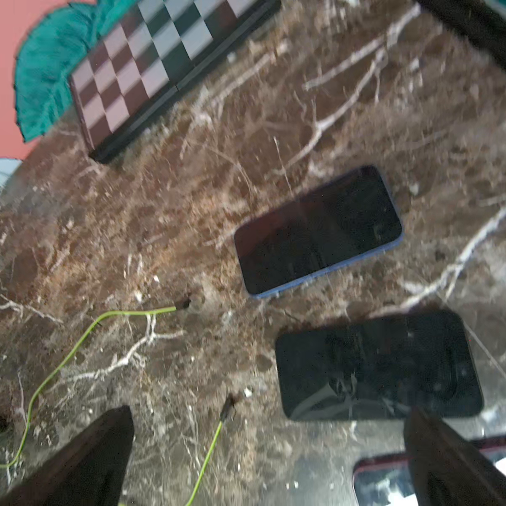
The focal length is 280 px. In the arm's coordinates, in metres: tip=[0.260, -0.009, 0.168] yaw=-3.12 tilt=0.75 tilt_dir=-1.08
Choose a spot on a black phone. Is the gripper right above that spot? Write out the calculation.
Black phone: pixel (369, 370)
Spot straight below the gripper: (340, 361)
Gap right in the image ≈ 0.022 m
Gap up in the image ≈ -0.004 m
Image right, in the arm's axes = (cos(yaw), sin(yaw)) = (cos(-3.12), sin(-3.12)) = (-1.000, -0.022)
Image up, in the arm's axes = (-sin(yaw), cos(yaw)) = (0.022, -1.000)
Move = gap right · image right + gap up · image up = 0.022 · (-1.000, -0.022) + (-0.004) · (0.022, -1.000) = (-0.022, 0.004) m
Goal = tip + move = (0.260, -0.009) + (-0.022, 0.004) = (0.238, -0.005) m
Distance to move = √((-0.022)² + 0.004²) = 0.022 m
Lined up (within 0.02 m)? 0.022 ≥ 0.02, so no
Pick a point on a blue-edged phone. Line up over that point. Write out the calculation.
Blue-edged phone: pixel (341, 224)
Spot straight below the gripper: (340, 361)
Gap right in the image ≈ 0.006 m
Gap up in the image ≈ 0.108 m
Image right, in the arm's axes = (cos(yaw), sin(yaw)) = (cos(-3.12), sin(-3.12)) = (-1.000, -0.022)
Image up, in the arm's axes = (-sin(yaw), cos(yaw)) = (0.022, -1.000)
Move = gap right · image right + gap up · image up = 0.006 · (-1.000, -0.022) + 0.108 · (0.022, -1.000) = (-0.004, -0.108) m
Goal = tip + move = (0.260, -0.009) + (-0.004, -0.108) = (0.256, -0.117) m
Distance to move = √((-0.004)² + (-0.108)²) = 0.108 m
Already lined up (within 0.02 m)? 0.108 ≥ 0.02, so no
